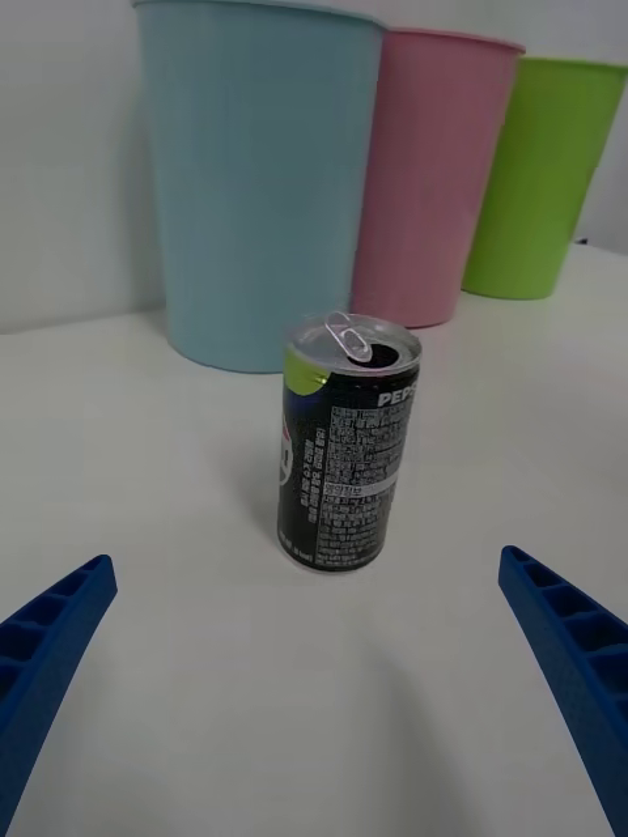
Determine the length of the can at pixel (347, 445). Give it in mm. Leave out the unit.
112
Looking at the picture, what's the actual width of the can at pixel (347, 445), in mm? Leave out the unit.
49
